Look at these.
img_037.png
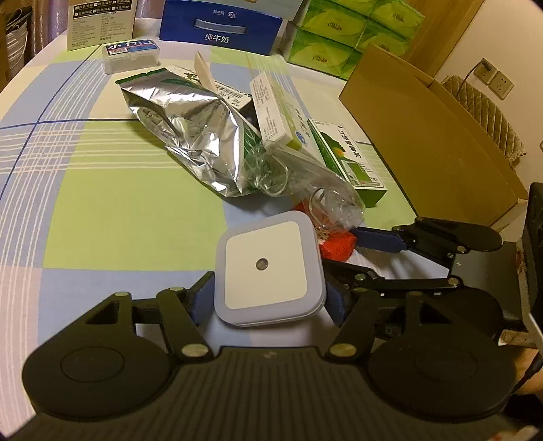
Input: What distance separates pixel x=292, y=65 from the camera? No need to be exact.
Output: 46 centimetres.
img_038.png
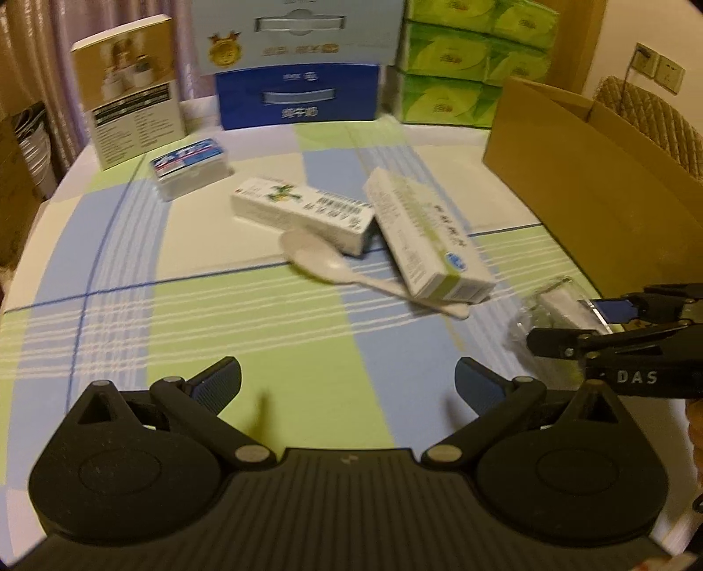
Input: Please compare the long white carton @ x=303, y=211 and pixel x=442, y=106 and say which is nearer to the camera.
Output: The long white carton @ x=303, y=211.
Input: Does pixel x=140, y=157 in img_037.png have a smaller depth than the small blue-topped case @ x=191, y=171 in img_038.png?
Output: Yes.
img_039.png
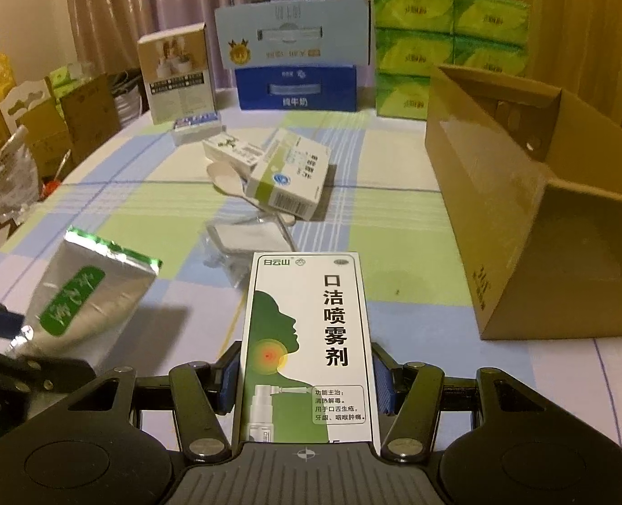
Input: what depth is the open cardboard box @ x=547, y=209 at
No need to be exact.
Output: 15 centimetres.
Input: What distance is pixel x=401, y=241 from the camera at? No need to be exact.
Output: 31 centimetres.
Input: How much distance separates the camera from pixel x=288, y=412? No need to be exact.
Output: 11 centimetres.
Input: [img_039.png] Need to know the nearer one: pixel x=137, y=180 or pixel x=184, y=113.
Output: Pixel x=137, y=180.
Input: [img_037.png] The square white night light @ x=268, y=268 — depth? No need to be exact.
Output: 13 centimetres.
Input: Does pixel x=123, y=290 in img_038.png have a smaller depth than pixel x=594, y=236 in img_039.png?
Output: No.
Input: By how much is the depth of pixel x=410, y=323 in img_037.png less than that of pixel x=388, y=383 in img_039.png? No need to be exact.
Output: 3 centimetres.
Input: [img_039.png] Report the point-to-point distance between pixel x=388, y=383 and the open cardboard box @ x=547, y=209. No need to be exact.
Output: 13 centimetres.
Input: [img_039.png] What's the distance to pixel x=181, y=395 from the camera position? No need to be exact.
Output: 8 centimetres.
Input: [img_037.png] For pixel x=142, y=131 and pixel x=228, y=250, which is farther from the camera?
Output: Pixel x=142, y=131.
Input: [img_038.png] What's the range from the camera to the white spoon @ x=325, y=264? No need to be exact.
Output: 26 centimetres.
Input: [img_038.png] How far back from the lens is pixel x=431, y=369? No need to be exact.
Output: 21 centimetres.
